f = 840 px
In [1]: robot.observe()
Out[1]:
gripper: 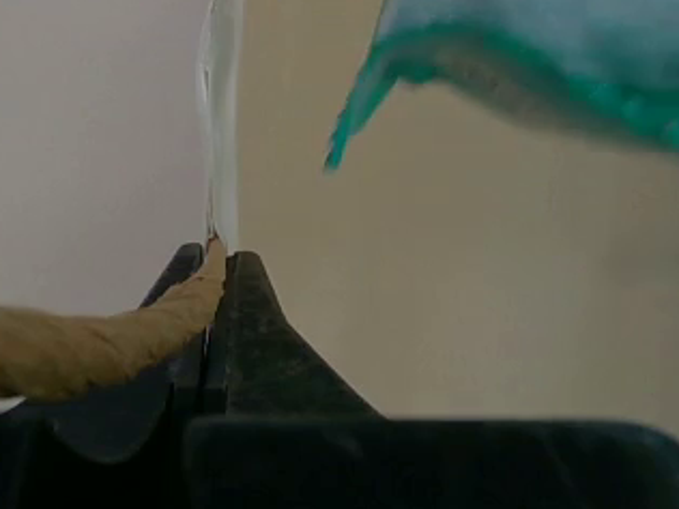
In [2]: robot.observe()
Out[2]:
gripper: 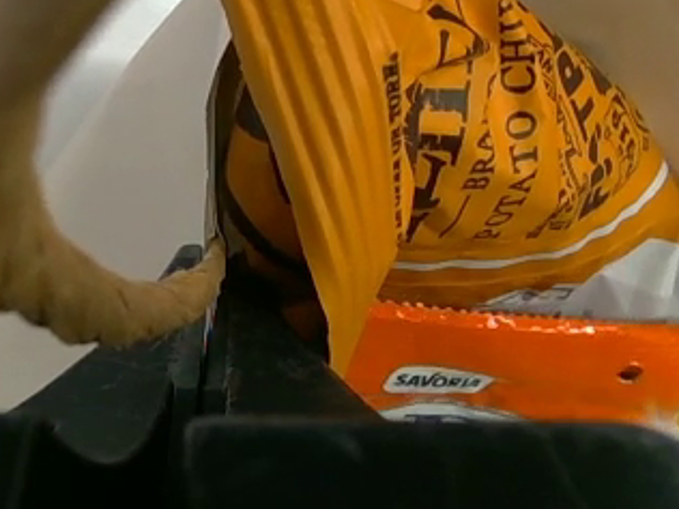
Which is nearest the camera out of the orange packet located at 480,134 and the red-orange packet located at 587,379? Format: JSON {"estimate": "orange packet"}
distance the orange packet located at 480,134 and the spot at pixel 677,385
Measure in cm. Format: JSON {"estimate_cm": 9.4}
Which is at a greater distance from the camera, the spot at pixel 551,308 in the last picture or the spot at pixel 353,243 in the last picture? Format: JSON {"estimate": "spot at pixel 551,308 in the last picture"}
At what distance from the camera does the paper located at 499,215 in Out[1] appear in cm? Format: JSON {"estimate_cm": 19.2}
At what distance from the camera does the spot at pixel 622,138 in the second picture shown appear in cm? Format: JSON {"estimate_cm": 17.2}
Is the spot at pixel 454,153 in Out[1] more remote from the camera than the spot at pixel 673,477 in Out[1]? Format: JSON {"estimate": true}
